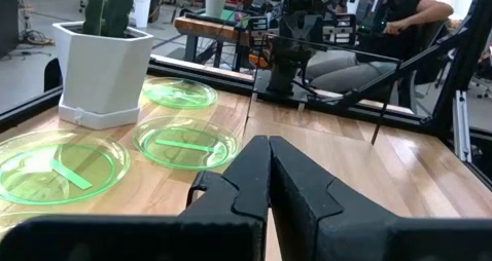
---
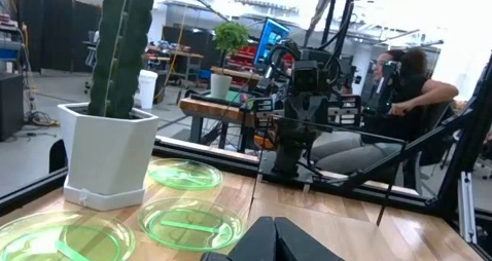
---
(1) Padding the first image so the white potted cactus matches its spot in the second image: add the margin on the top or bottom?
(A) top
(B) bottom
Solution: (A) top
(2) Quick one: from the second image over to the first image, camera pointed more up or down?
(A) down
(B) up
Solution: (A) down
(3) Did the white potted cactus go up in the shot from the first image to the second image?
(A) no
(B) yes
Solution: (A) no
